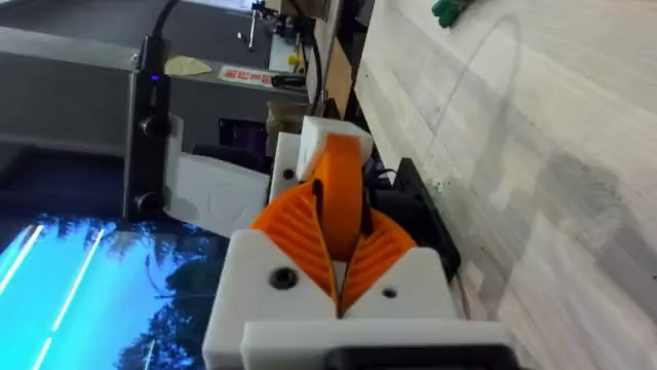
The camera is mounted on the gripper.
I want to know how far point (35, 260) is from the camera. Report lengths in meters.
Answer: Estimated at 3.21 meters.
How far back from the lens is point (519, 225), in meters?
Answer: 0.30 meters or so.
What's the range from the camera to point (454, 30), in meters?
Answer: About 0.44 meters.
In this picture, how far from the camera is point (65, 62), in meters?
Answer: 2.85 meters.
how far away is point (256, 56) from the camera in this shot
Report lengths in meters.
Answer: 6.08 meters, roughly.
How far are point (256, 56) and point (42, 106) from each other, in meters?
Answer: 3.61 meters or so.
Find the depth of point (42, 106). Report lengths in meters.
Answer: Approximately 2.93 meters.
Compute the depth of point (40, 338) in camera coordinates. Report lengths in meters.
Answer: Roughly 2.94 meters.
